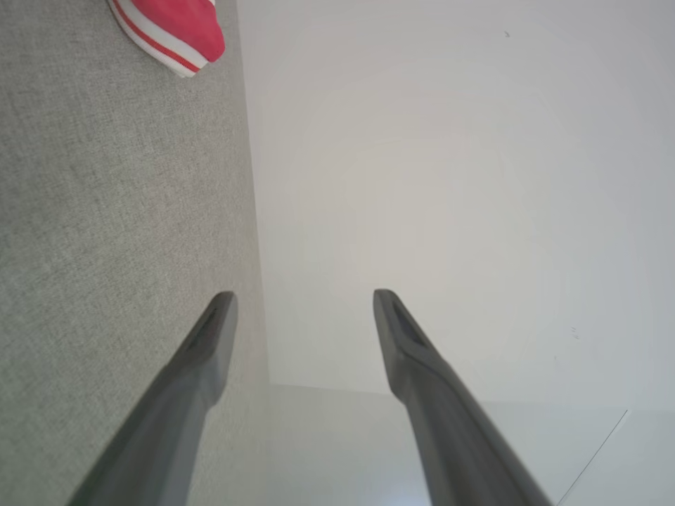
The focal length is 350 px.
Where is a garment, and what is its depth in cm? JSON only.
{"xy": [171, 31], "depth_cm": 16.1}
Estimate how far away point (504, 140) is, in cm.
48.0
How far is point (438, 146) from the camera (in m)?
0.496
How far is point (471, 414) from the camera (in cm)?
6.6
